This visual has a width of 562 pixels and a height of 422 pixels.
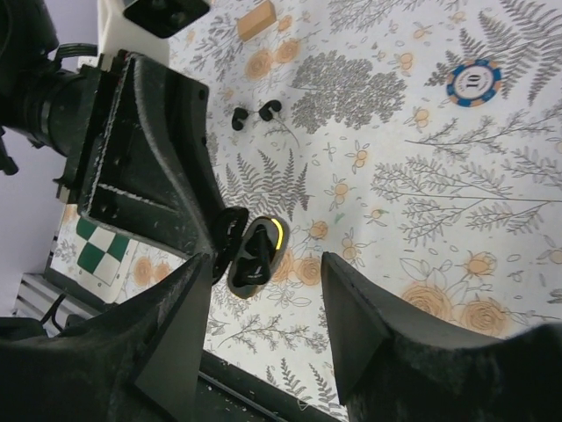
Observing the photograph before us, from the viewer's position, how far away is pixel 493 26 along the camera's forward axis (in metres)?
0.31

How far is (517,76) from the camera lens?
0.30 m

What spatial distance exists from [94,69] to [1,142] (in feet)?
0.33

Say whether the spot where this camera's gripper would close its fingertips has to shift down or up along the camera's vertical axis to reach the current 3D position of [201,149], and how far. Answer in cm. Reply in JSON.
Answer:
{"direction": "up", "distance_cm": 6.0}

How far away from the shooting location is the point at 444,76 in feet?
1.07

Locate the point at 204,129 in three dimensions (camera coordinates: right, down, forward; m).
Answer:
(-0.053, -0.056, 0.260)

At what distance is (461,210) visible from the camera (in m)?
0.30

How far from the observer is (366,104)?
36.5 centimetres

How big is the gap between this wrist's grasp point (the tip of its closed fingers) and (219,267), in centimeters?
8.4

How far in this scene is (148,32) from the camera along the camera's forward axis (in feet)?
0.75

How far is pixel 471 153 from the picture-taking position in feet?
1.00

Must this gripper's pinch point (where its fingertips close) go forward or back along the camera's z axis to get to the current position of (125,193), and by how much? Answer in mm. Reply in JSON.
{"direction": "forward", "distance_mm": 67}

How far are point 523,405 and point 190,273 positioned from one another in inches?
3.72

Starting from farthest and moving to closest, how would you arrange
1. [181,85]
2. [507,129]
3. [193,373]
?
[507,129] → [181,85] → [193,373]

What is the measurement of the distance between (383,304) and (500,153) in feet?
0.83

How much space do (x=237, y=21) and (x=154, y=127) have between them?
1.128 feet

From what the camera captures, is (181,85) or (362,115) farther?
(362,115)

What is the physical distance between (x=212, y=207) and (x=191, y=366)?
0.432 feet

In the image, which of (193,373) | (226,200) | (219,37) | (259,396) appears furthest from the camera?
(219,37)

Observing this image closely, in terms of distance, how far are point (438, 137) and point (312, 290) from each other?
174 mm

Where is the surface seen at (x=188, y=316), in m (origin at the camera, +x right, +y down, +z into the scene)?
(-0.027, 0.030, 0.109)

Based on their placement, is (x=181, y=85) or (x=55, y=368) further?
(x=181, y=85)

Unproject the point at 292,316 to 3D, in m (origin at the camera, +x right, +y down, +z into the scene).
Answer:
(0.011, 0.101, 0.363)

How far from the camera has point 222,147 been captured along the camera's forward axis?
0.46 meters

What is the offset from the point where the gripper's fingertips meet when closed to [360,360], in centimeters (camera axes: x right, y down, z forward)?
(2.5, 1.5, -5.9)

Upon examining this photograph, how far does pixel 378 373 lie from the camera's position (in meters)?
0.07

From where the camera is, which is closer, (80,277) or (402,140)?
(402,140)
